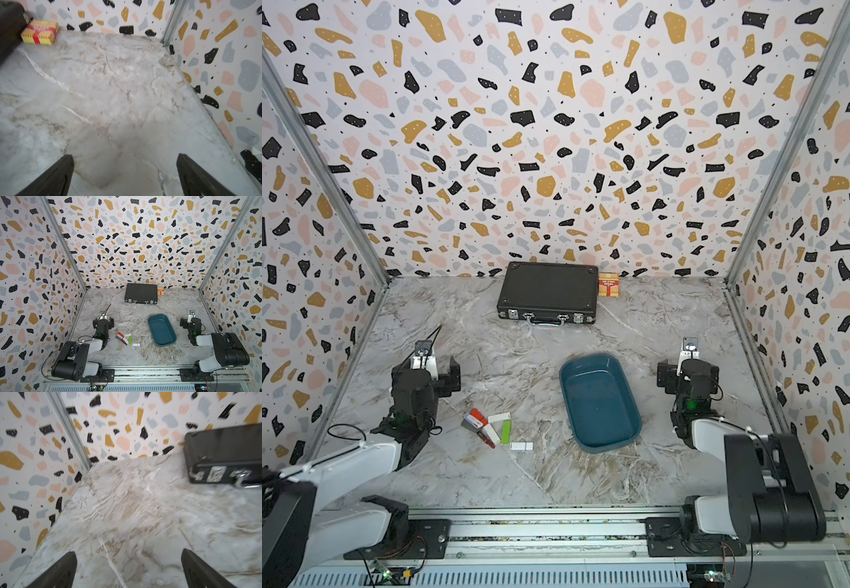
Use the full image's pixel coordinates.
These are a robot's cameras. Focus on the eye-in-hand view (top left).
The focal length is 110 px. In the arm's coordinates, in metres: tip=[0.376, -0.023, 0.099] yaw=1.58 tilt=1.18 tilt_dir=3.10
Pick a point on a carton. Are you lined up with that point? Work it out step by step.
Carton: pixel (40, 33)
Spot straight below the gripper: (119, 175)
Offset right in the picture ≈ -0.230 m
Offset up in the picture ≈ 0.285 m
Picture right, in the arm's axes = (cos(yaw), sin(yaw)) = (cos(1.58), sin(1.58)) = (-0.009, 1.000)
Picture up, in the arm's axes = (-sin(yaw), cos(yaw)) = (-1.000, -0.009)
Move = offset right × picture right + offset up × picture up = -0.230 × (-0.009, 1.000) + 0.285 × (-1.000, -0.009) = (-0.283, -0.233) m
Goal = tip + move = (0.376, -0.023) + (-0.283, -0.233) = (0.093, -0.256) m
Length of the move = √((-0.283)² + (-0.233)²) = 0.367 m
Lined up (within 0.02 m)? 0.367 ≥ 0.02, so no
